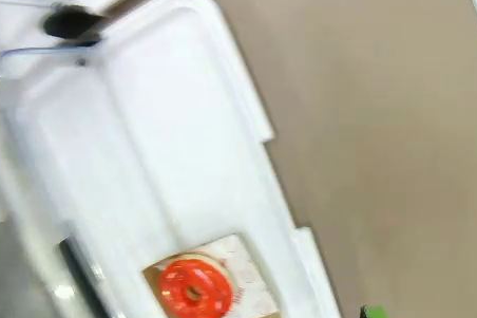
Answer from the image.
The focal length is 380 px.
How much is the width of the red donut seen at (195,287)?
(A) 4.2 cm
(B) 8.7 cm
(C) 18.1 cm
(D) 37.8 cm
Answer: (B) 8.7 cm
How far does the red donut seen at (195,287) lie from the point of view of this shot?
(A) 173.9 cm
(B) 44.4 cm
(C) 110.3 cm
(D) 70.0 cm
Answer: (B) 44.4 cm
